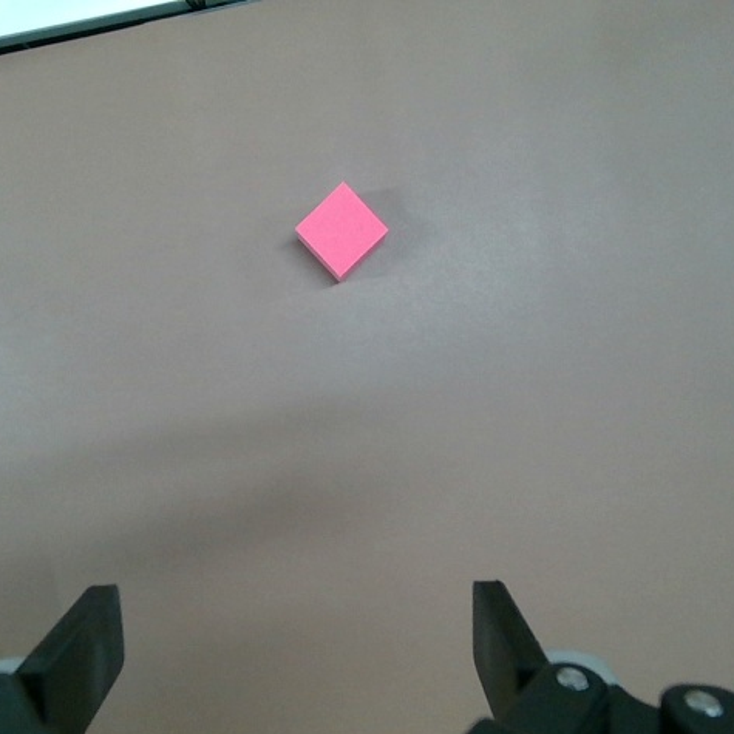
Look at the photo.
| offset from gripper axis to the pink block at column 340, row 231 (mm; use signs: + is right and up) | [16, 142] |
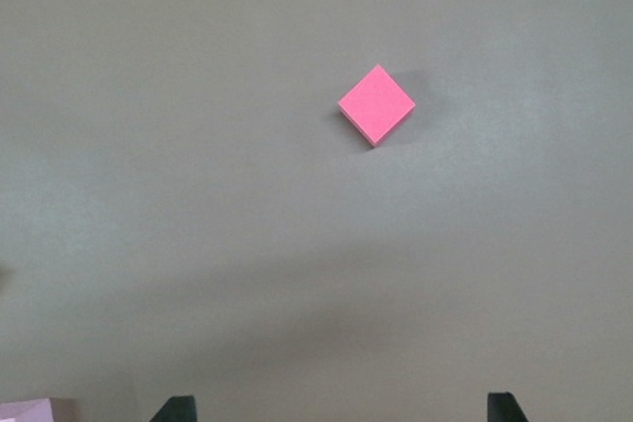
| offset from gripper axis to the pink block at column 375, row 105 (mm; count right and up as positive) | [13, 140] |
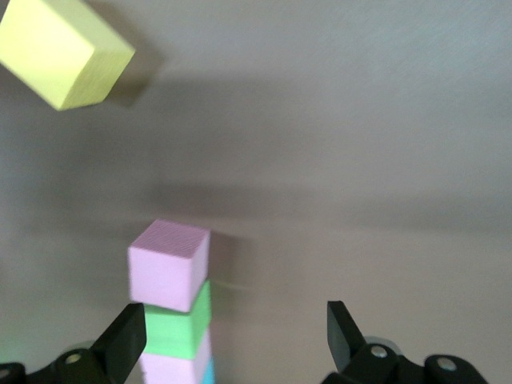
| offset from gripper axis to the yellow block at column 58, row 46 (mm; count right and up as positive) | [-130, 157] |
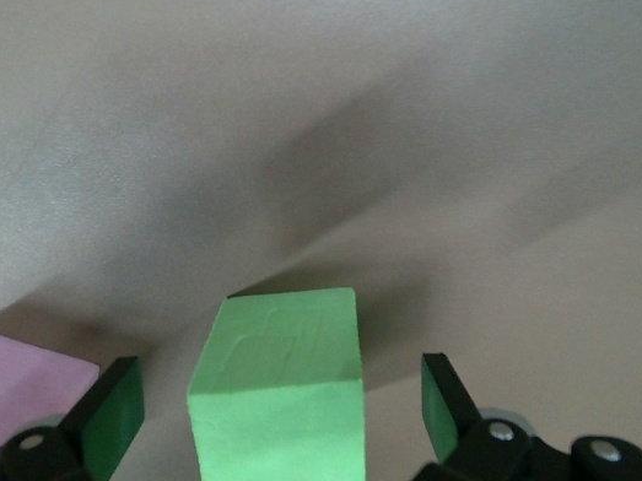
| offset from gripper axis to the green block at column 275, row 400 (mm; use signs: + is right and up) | [-2, -8] |
